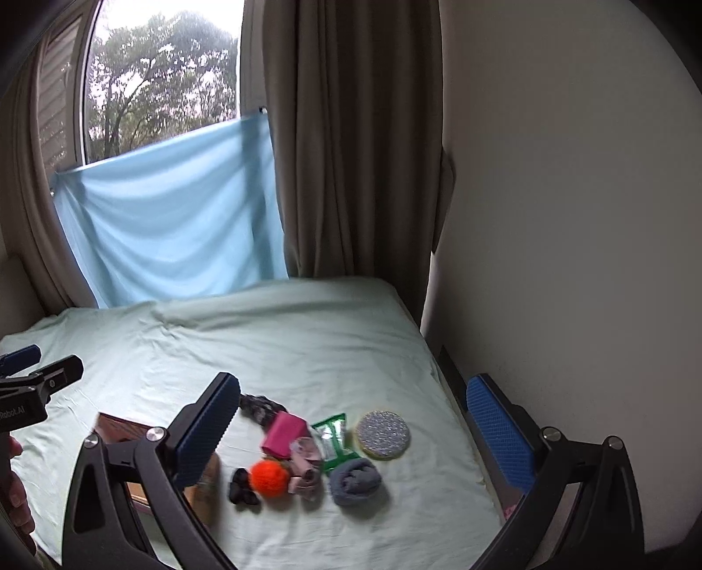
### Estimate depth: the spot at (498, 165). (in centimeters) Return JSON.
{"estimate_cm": 55.6}

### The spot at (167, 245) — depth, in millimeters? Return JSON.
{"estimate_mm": 937}

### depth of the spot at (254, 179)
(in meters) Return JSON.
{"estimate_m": 0.897}

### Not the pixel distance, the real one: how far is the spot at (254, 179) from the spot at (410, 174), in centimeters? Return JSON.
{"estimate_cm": 56.7}

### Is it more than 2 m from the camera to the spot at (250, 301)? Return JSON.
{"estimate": false}

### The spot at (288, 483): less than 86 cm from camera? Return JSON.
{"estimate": true}

